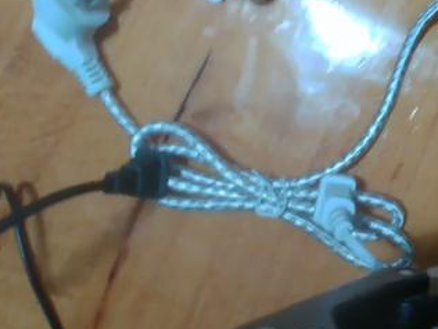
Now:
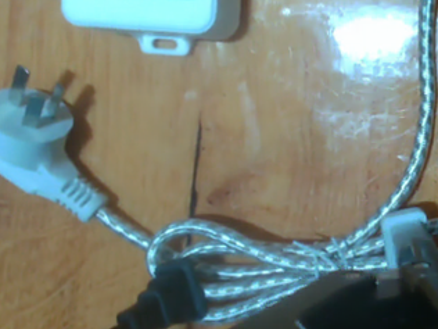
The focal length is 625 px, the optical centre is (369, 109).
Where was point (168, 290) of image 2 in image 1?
[145, 169]
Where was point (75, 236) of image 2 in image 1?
[72, 103]
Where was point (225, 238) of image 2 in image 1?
[199, 147]
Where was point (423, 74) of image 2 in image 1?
[391, 84]
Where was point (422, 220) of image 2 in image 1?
[352, 188]
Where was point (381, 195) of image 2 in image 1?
[327, 159]
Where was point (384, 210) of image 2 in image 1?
[327, 170]
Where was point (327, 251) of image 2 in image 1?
[273, 185]
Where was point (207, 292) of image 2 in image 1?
[170, 181]
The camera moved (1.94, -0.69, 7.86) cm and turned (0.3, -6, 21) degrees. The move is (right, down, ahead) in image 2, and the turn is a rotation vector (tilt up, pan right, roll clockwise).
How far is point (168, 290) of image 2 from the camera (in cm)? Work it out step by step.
In image 1: (145, 169)
Lens distortion: small
Corrected for the turn = (145, 169) rotated by (-0.3, 6, -21) degrees = (250, 233)
Shift in x = 250 - 168 = 82 px
Pixels from centre = 250 - 369 = -119 px
Depth = (focal length · move right - pixels from centre · move ahead) / shift = (625 · 1.94 - (-119) · 7.86) / 82 = (1212.5 - (-935.34)) / 82 = 2147.84 / 82 = 26.2 cm
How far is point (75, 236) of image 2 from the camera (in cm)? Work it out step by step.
In image 1: (72, 103)
Lens distortion: small
Corrected for the turn = (72, 103) rotated by (-0.3, 6, -21) degrees = (164, 197)
Shift in x = 164 - 75 = 89 px
Pixels from centre = 164 - 369 = -205 px
Depth = (focal length · move right - pixels from centre · move ahead) / shift = (625 · 1.94 - (-205) · 7.86) / 89 = (1212.5 - (-1611.3)) / 89 = 2823.8 / 89 = 31.7 cm
